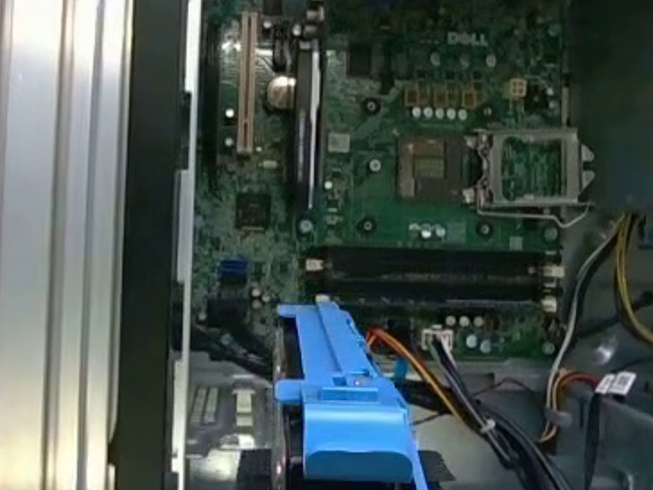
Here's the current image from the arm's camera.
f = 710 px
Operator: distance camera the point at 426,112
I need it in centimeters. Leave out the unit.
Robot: 44.2
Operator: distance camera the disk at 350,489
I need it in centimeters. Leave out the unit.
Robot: 12.2
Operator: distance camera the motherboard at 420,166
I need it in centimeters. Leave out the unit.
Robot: 44.8
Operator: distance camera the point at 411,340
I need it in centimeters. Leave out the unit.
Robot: 42.7
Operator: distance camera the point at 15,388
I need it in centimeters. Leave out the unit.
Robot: 43.7
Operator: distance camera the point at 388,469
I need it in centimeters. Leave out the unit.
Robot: 12.0
